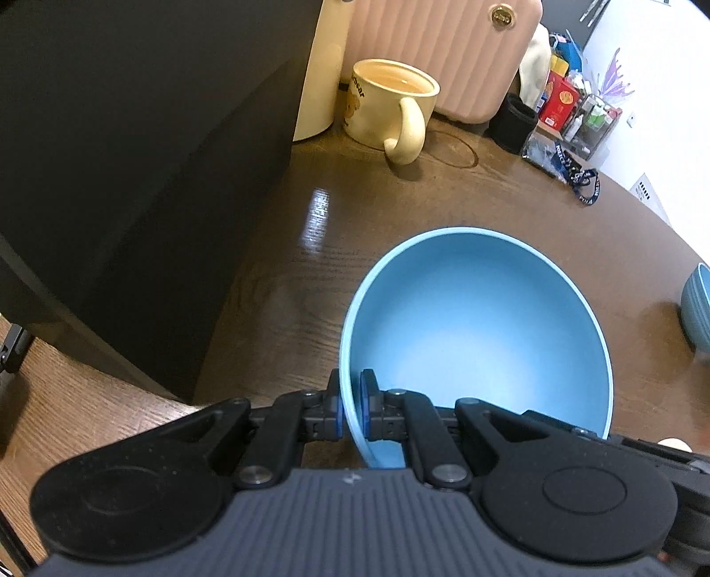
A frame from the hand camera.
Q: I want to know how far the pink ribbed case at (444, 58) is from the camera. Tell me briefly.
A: The estimated depth of the pink ribbed case at (444, 58) from the camera is 321 mm.
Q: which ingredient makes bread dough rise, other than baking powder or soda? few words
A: yeast
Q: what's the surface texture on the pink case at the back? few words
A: vertical raised ribs
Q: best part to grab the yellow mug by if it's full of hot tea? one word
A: Handle
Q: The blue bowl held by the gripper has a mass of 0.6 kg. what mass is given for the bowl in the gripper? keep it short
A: 0.6 kg
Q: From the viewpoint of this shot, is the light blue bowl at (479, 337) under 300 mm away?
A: yes
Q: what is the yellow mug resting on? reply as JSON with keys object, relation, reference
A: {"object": "yellow mug", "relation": "on", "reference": "brown table"}
